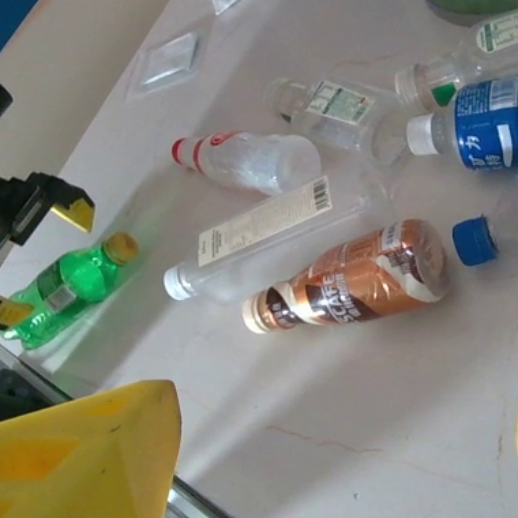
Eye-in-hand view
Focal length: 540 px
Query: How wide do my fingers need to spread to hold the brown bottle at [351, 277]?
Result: approximately 2.1 in
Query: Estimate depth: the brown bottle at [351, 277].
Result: approximately 14.0 in
